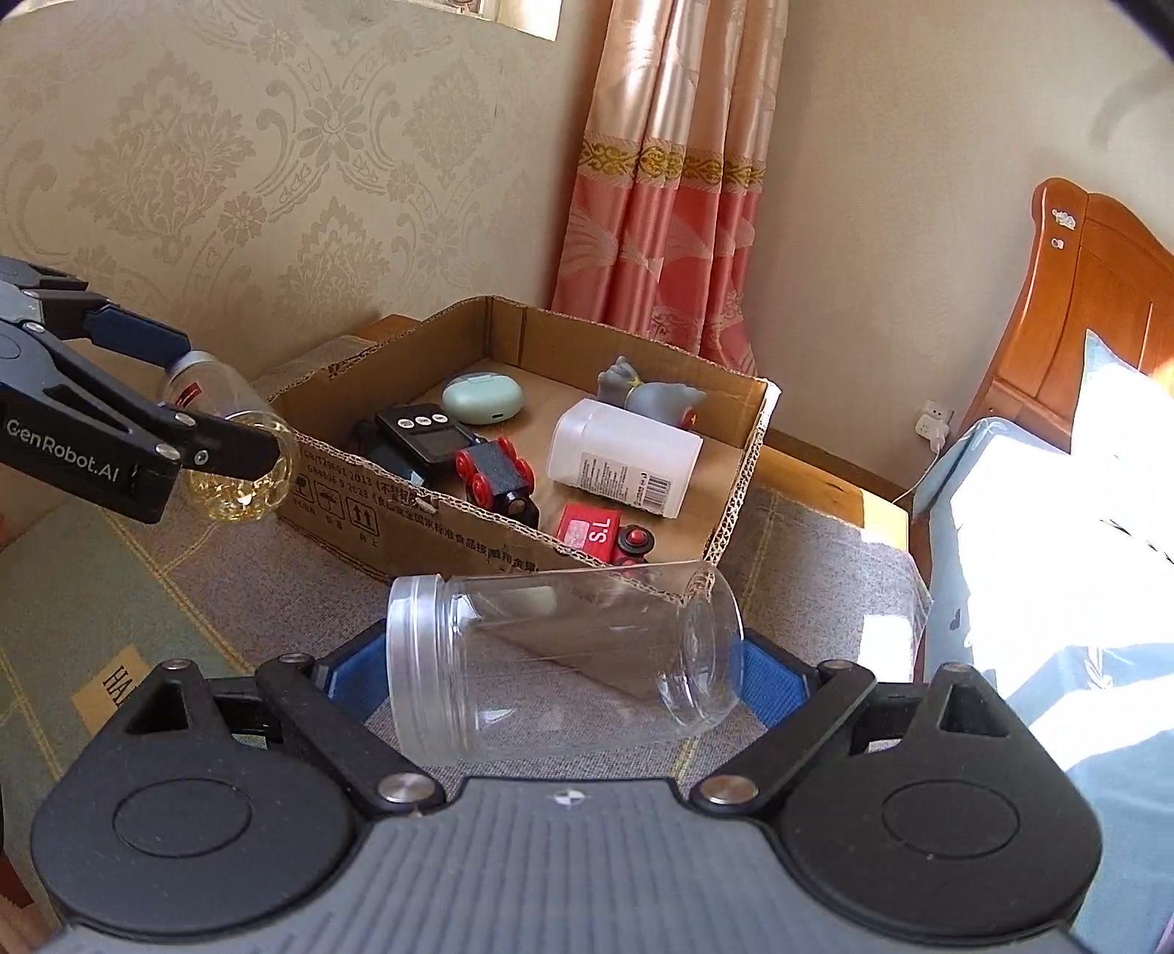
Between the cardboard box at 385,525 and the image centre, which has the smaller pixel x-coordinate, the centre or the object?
the object

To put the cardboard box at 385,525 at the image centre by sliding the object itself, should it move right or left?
right

